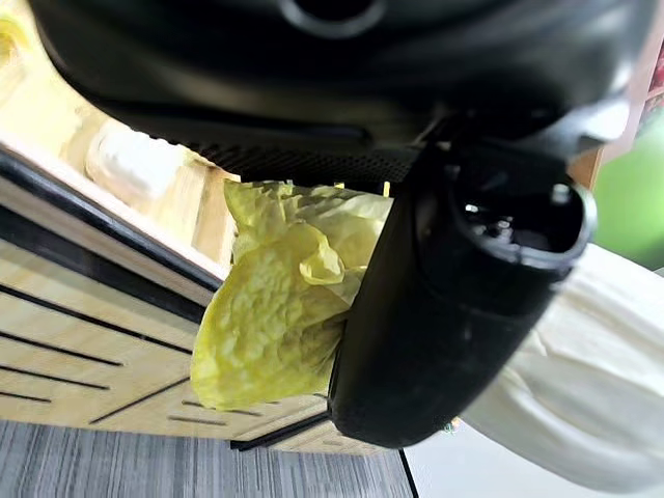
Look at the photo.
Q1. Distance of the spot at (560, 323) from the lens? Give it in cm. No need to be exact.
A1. 9 centimeters

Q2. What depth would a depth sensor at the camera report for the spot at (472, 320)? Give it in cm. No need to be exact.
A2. 6 centimeters

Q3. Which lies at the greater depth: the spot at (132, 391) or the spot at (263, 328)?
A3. the spot at (132, 391)

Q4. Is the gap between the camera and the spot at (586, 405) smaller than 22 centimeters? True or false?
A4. true

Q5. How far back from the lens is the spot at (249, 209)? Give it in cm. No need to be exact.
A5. 9 centimeters

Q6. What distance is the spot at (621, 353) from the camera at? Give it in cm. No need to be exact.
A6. 9 centimeters

